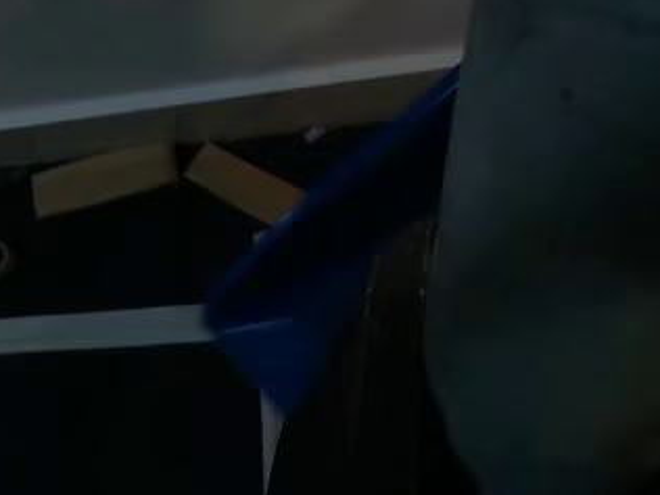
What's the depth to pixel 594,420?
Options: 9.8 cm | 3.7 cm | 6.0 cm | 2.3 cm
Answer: 6.0 cm
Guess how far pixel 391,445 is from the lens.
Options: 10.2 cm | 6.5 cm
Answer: 6.5 cm
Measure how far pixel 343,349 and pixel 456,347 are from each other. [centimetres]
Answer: 1.4 cm.
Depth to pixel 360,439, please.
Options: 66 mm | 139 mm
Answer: 66 mm
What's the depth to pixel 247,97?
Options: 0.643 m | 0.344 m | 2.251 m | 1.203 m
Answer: 0.643 m
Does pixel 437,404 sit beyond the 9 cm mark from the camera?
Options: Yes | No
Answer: No
